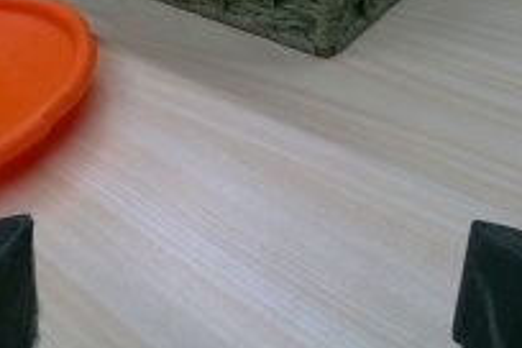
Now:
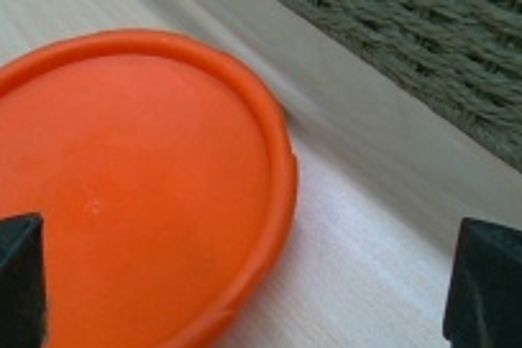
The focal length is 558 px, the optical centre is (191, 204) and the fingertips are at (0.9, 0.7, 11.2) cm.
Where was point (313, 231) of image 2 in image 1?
[115, 92]
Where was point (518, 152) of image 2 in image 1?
[254, 17]
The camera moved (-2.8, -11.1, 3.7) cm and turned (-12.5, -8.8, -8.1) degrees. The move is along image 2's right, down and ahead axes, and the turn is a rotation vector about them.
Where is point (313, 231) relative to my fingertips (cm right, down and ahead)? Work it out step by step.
In image 1: (115, 92)
Lens distortion: small
Corrected for the turn = (115, 92) rotated by (12.5, 8.8, 8.1) degrees = (225, -45)
Parallax in y = -45 - 231 = -276 px
Pixels from centre = -45 - 204 = -249 px
Depth = (focal length * move down - pixels from centre * move ahead) / parallax = (558 * (-11.1) - (-249) * 3.7) / (-276) = (-6193.8 - (-921.3)) / (-276) = -5272.5 / (-276) = 19.1 cm
Right of the camera = (x - centre x) * depth / focal length = (313 - 191) * 19.1 / 558 = 4.2 cm
Down from the camera = (y - centre y) * depth / focal length = (231 - 204) * 19.1 / 558 = 0.9 cm
Offset = (right, down, depth) - fingertips = (4.2, 0.9, 19.1) - (0.9, 0.7, 11.2) = (3.3, 0.2, 7.9) cm
Would the fingertips close on that exact spot? no
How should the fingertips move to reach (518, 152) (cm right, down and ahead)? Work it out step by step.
In image 1: (254, 17)
Lens distortion: small
Corrected for the turn = (254, 17) rotated by (12.5, 8.8, 8.1) degrees = (394, -122)
Parallax in y = -122 - 152 = -274 px
Pixels from centre = -122 - 204 = -326 px
Depth = (focal length * move down - pixels from centre * move ahead) / parallax = (558 * (-11.1) - (-326) * 3.7) / (-274) = (-6193.8 - (-1206.2)) / (-274) = -4987.6 / (-274) = 18.2 cm
Right of the camera = (x - centre x) * depth / focal length = (518 - 191) * 18.2 / 558 = 10.7 cm
Down from the camera = (y - centre y) * depth / focal length = (152 - 204) * 18.2 / 558 = -1.7 cm
Offset = (right, down, depth) - fingertips = (10.7, -1.7, 18.2) - (0.9, 0.7, 11.2) = (9.8, -2.4, 7.0) cm
Would the fingertips close on that exact spot? no
